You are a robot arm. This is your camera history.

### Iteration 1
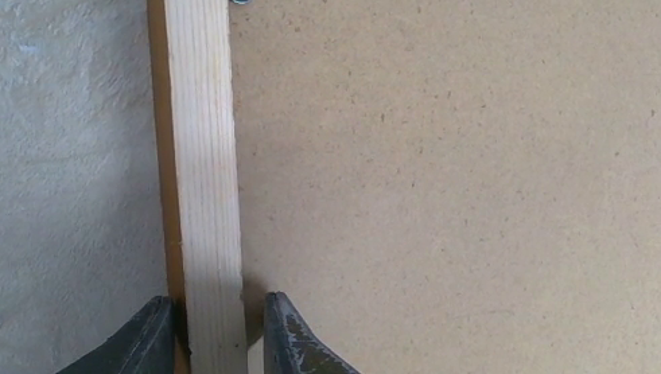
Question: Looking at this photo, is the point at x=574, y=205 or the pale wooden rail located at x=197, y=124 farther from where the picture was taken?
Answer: The point at x=574, y=205

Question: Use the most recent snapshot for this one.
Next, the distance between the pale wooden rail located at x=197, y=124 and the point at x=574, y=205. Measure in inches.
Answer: About 5.2 in

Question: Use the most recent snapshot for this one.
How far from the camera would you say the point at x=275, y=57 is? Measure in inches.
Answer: About 6.1 in


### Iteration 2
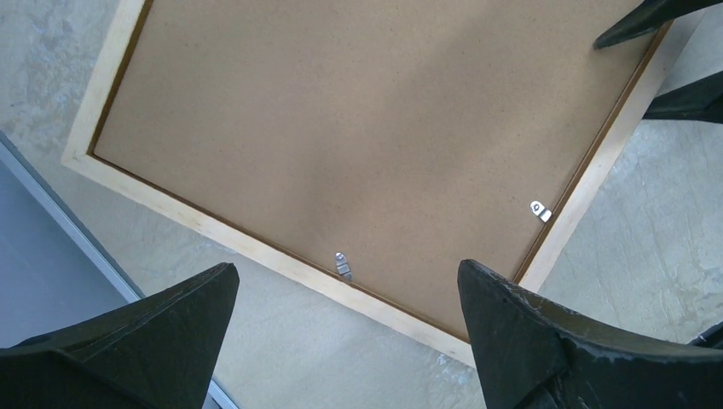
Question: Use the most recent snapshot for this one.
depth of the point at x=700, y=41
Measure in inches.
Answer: About 9.6 in

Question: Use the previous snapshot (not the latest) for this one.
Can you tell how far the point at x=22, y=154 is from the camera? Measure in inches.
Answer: About 5.1 in

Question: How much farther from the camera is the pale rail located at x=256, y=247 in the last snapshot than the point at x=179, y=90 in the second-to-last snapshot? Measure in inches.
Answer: 5.6 in

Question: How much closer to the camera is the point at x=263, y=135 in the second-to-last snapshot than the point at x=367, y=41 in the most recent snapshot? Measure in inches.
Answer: 3.8 in

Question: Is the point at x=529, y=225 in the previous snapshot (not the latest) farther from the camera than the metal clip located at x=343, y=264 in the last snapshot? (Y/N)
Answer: N

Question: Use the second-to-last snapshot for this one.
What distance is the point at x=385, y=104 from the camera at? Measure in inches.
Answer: About 6.7 in

